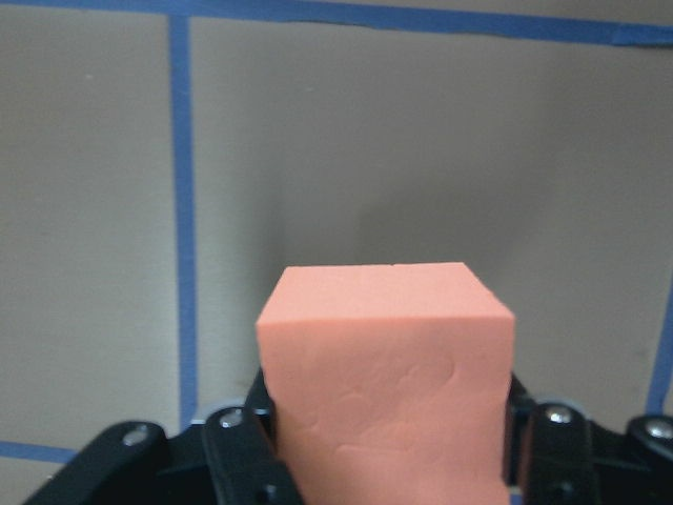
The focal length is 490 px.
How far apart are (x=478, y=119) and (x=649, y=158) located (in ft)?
0.27

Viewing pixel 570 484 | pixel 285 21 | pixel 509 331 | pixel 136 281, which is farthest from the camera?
pixel 136 281

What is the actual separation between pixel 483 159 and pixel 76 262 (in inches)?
8.10

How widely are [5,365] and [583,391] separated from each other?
29.7cm

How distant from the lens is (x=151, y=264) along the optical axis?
9.57 inches

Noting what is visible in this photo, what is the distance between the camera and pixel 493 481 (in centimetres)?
12.4

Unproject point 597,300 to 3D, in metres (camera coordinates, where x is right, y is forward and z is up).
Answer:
(0.125, 0.236, -0.022)

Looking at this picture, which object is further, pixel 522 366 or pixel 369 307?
pixel 522 366

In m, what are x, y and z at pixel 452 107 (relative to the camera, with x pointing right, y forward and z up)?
(0.052, 0.226, 0.068)

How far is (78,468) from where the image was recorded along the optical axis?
0.308 ft

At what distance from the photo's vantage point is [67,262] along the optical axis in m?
0.24

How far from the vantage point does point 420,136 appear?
0.748ft

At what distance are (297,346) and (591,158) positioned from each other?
180mm

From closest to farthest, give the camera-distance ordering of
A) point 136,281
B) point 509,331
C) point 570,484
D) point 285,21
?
point 570,484, point 509,331, point 285,21, point 136,281

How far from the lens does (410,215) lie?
23.4cm

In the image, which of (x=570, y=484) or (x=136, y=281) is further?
(x=136, y=281)

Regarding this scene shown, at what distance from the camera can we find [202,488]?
10.5cm

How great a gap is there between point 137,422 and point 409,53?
0.19 metres

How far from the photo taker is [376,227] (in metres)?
0.23

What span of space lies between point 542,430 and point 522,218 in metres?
0.15

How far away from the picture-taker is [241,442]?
0.10 metres

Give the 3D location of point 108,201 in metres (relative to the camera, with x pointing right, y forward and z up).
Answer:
(-0.113, 0.239, 0.026)

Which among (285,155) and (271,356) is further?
(285,155)
